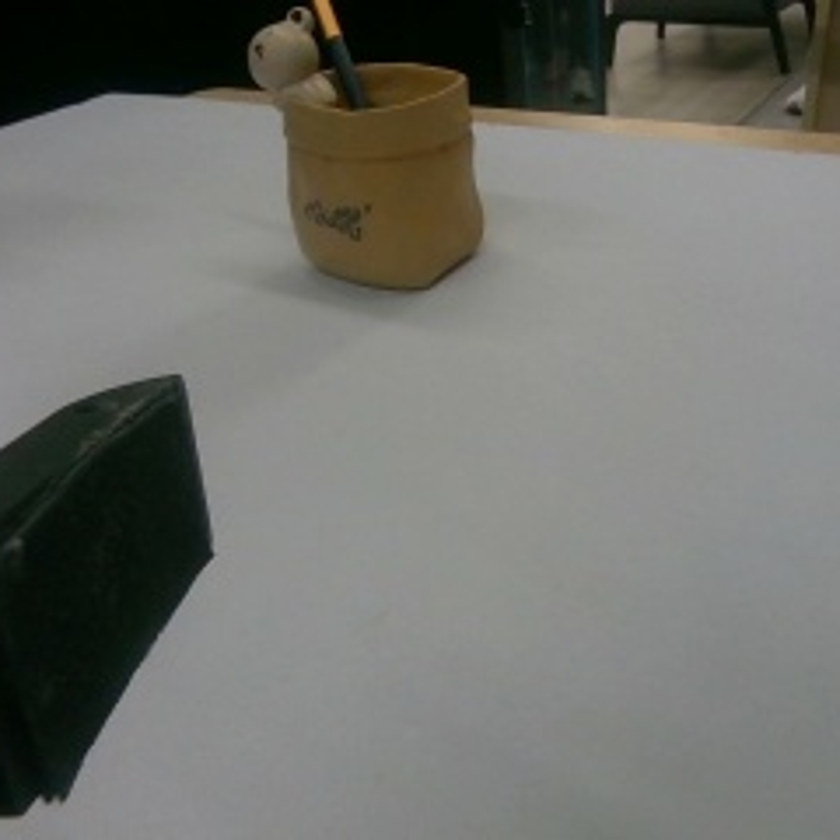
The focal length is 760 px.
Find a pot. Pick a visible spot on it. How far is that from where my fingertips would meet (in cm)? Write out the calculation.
Where the fingertips would meet: pixel (587, 464), depth ≈ 11.2 cm
Pot: pixel (383, 173), depth ≈ 29.8 cm
Forward = object depth − fingertip depth = 29.8 − 11.2 = 18.6 cm
Right of the fingertips ≈ -6.5 cm
Down from the fingertips ≈ -10.3 cm
Total distance = √(forward² + right² + down²) = √(18.6² + (-6.5)² + (-10.3)²) = 22.2 cm
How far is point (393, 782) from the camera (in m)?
0.157
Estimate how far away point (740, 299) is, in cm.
30.2
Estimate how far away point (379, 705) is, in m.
0.171
